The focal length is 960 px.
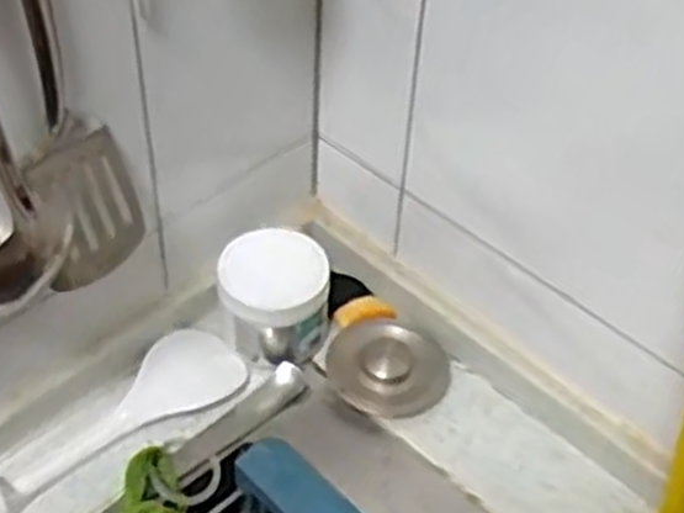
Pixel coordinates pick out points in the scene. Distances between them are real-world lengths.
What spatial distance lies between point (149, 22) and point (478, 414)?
353 millimetres

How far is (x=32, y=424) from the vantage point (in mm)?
647

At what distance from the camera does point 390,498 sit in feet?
2.22

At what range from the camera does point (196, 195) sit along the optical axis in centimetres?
69.1

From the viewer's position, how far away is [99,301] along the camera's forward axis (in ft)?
2.18

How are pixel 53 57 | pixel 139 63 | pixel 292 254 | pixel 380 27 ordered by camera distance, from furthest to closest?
pixel 292 254
pixel 380 27
pixel 139 63
pixel 53 57

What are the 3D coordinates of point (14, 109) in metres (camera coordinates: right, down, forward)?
(-0.169, -0.076, 0.476)

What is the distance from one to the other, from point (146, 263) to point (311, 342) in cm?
13.4

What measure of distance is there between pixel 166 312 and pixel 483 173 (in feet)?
0.82

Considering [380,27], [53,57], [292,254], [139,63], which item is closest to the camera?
[53,57]

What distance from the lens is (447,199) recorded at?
0.68 m

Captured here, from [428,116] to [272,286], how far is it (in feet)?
0.51

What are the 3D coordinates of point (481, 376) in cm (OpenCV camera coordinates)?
(9.8, 8.6, 71.3)

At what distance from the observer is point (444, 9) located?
23.22 inches

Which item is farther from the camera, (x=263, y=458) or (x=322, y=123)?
(x=322, y=123)

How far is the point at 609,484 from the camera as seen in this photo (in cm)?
65.1

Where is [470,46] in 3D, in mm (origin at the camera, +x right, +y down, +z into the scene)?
(79, -131, 608)

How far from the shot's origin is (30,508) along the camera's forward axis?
61.6 centimetres

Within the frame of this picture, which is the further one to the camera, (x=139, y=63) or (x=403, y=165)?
(x=403, y=165)

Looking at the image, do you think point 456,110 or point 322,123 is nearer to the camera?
point 456,110

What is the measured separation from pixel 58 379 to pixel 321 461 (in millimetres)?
192

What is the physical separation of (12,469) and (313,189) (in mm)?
319

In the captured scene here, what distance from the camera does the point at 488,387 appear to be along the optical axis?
0.71 metres
